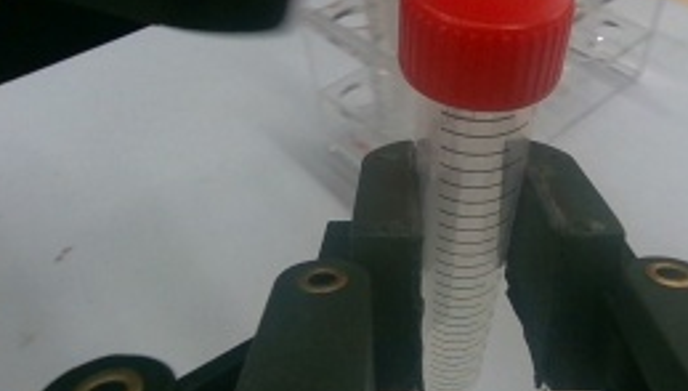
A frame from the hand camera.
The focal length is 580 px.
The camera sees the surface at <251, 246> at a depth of 25 cm.
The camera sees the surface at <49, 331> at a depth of 24 cm.
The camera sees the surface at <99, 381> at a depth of 6 cm.
